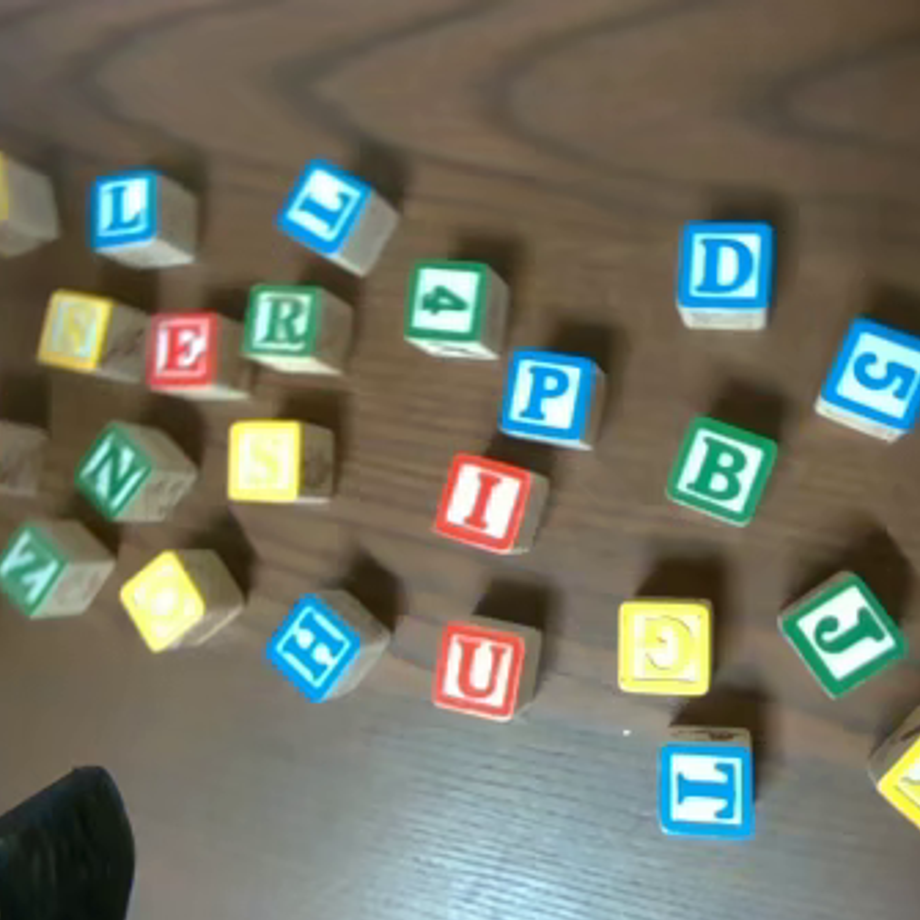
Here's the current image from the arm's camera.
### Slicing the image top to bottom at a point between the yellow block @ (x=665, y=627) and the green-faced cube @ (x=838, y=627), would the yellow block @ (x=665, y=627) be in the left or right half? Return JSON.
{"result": "left"}

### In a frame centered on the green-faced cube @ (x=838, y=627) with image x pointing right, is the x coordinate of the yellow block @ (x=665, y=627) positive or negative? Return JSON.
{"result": "negative"}

